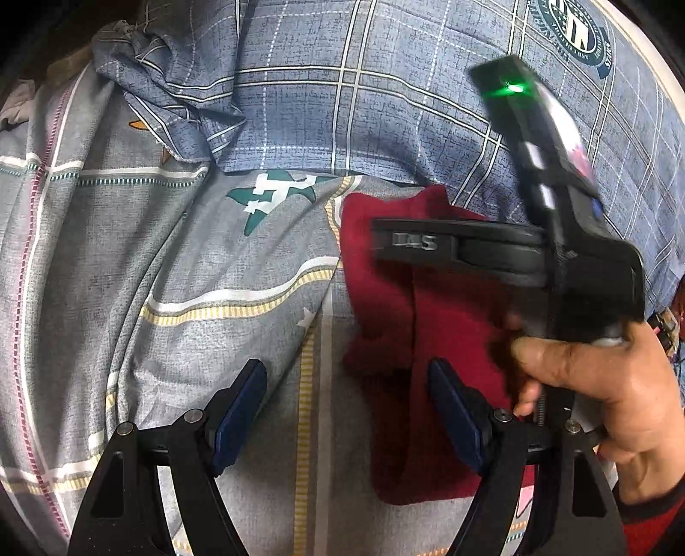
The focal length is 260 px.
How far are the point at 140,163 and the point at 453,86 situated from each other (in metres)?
0.274

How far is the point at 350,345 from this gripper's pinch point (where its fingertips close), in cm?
1.8

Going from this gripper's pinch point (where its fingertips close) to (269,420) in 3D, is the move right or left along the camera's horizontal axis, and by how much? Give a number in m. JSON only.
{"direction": "left", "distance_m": 0.036}

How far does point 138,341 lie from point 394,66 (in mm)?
285

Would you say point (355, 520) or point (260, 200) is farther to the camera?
point (260, 200)

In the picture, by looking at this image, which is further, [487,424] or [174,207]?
[174,207]

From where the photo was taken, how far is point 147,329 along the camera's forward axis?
13.3 centimetres

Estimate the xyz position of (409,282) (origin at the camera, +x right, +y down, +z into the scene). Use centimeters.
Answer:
(3.9, -0.5, 15.5)

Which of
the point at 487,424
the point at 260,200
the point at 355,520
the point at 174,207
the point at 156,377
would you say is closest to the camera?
the point at 487,424

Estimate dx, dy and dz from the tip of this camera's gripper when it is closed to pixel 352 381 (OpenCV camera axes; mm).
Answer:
(5, 12, 5)

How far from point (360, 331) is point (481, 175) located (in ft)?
0.669

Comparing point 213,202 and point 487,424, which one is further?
point 213,202

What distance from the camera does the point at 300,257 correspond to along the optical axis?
174 mm

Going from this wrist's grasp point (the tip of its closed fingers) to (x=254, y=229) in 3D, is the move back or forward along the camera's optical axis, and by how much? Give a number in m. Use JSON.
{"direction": "forward", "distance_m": 0.052}

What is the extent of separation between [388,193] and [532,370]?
193 mm

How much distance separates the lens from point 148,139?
0.512 feet

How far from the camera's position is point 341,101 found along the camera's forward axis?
0.646ft

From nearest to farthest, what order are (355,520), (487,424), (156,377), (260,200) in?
(487,424) → (355,520) → (156,377) → (260,200)

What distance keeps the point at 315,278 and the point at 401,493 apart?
0.129 m

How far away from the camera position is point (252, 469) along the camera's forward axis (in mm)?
104

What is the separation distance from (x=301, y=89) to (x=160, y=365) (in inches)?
9.49

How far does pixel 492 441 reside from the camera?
0.064 meters

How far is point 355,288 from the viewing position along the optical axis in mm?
159

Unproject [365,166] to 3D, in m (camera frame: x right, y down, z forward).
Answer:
(0.022, -0.121, 0.242)

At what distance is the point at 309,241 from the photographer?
0.182 metres

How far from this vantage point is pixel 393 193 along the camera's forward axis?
0.237m

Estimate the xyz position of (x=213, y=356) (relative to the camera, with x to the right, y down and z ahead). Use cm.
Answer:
(-7.0, 3.5, 13.2)
